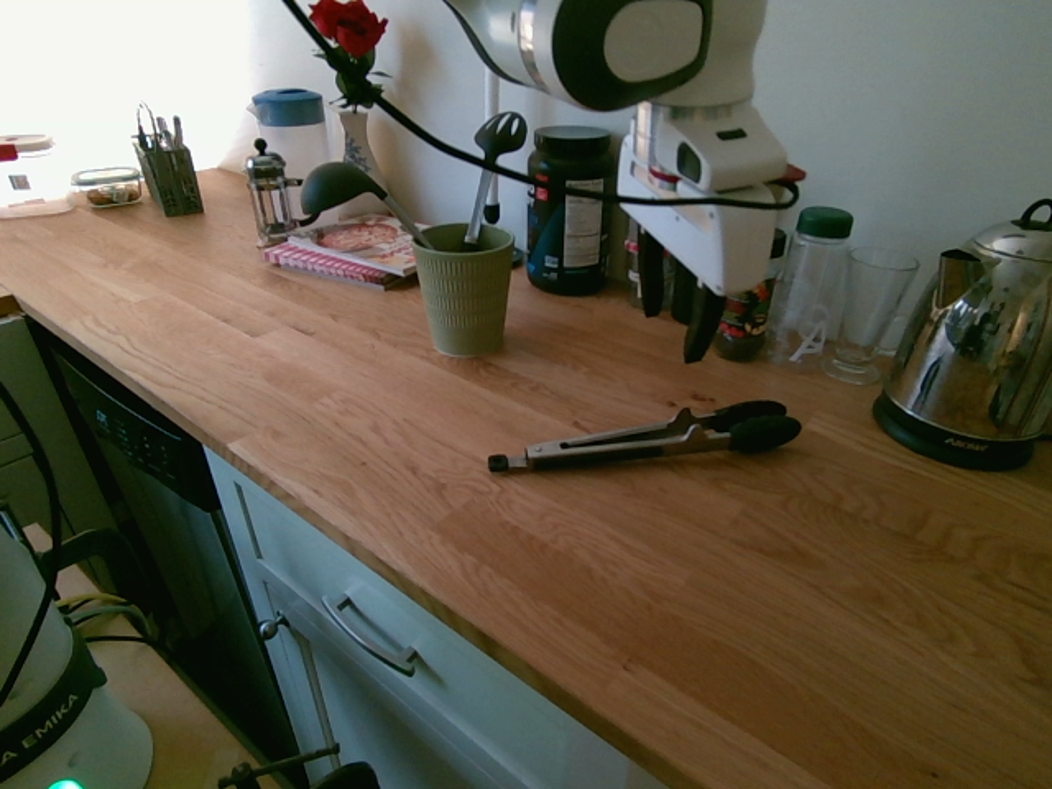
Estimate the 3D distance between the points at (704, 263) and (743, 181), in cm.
6.8
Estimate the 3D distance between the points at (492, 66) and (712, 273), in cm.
23.3
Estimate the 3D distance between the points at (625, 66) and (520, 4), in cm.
8.6
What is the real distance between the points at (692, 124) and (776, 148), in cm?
6.1
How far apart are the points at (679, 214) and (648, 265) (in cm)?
10.3
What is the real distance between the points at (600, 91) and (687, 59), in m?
0.06
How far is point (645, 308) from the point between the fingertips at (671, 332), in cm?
4.2
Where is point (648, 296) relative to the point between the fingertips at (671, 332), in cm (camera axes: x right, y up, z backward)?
-1.9, 3.7, -1.8
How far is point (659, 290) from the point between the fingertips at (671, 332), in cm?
4.8
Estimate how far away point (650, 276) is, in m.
0.62
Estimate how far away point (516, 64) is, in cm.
45.3
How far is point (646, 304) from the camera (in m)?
0.64
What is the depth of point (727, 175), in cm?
43.9
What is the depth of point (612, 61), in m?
0.39
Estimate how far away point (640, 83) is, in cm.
40.3
